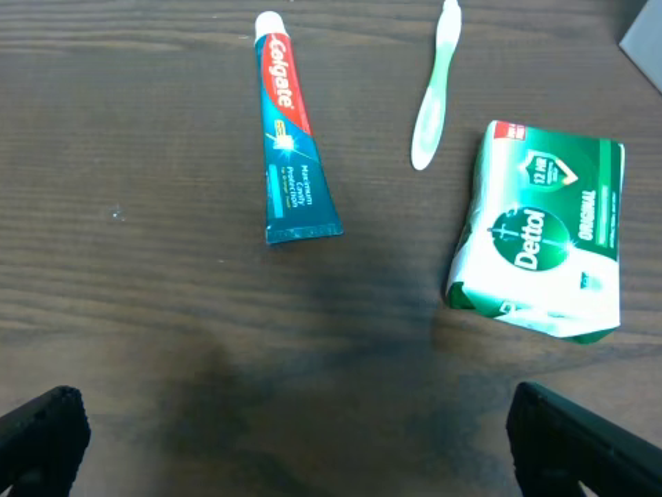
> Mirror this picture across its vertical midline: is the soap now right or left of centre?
left
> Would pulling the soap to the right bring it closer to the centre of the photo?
no
